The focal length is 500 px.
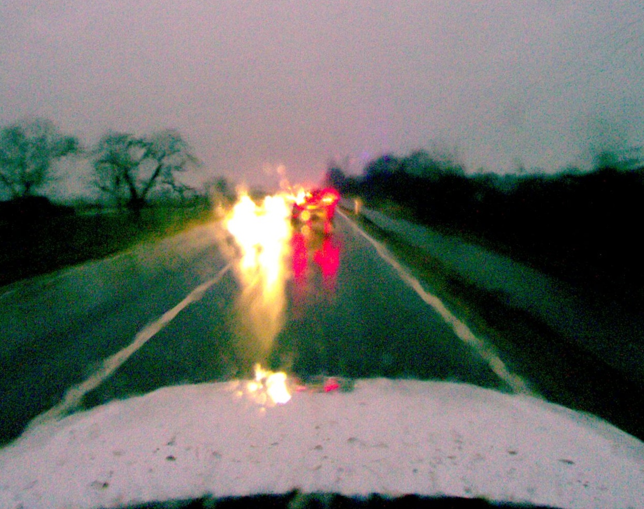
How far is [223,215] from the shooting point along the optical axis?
103 feet

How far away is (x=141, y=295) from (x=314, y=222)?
1178 cm

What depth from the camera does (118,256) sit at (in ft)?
43.1

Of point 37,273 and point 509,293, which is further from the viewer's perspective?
point 37,273

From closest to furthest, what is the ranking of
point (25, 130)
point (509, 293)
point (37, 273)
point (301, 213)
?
point (509, 293) → point (37, 273) → point (301, 213) → point (25, 130)

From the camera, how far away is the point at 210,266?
32.3ft

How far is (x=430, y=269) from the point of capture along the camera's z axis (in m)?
10.3

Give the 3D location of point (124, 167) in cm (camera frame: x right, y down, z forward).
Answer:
(-1632, -703, 4066)

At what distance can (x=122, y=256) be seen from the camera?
13.3m

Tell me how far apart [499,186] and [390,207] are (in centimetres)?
2254

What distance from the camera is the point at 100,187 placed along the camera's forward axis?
4013cm

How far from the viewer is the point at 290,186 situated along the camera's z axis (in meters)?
18.8

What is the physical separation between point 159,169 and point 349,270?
120ft

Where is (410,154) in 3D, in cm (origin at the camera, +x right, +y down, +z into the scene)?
(960, -1057, 5351)

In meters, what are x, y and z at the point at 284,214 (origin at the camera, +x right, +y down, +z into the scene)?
(-1.38, -1.50, 18.87)

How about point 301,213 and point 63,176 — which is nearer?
point 301,213

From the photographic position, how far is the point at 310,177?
61.6ft

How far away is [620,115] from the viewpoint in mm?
11984

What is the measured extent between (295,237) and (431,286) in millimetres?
11270

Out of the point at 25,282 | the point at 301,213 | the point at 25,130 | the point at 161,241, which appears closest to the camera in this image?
the point at 25,282

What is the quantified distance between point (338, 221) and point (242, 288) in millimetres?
11519

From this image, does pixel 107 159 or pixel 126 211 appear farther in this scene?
pixel 107 159

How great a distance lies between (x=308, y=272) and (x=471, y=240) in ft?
20.1
